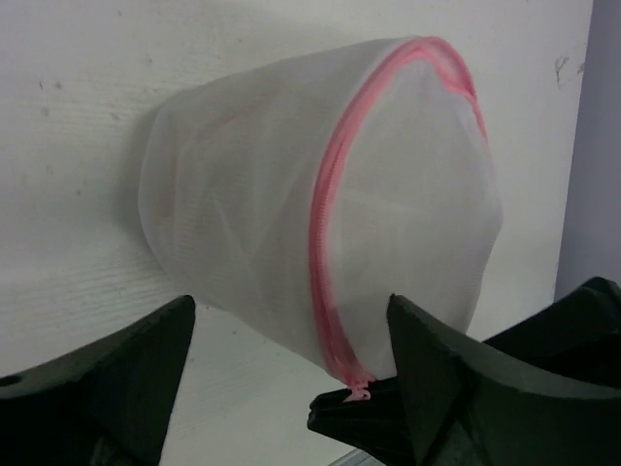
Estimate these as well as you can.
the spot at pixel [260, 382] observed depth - 31.8cm.
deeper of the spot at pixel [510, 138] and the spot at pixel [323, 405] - The spot at pixel [510, 138].
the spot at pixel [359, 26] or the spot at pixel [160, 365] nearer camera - The spot at pixel [160, 365].
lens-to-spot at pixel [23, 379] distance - 7.2cm.
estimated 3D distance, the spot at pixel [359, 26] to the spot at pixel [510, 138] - 29.2cm.
